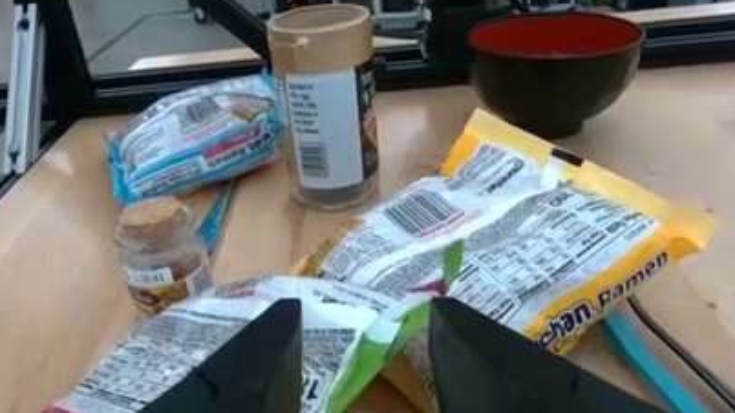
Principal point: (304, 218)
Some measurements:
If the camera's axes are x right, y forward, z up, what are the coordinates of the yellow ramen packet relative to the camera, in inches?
(4.1, 9.2, -0.2)
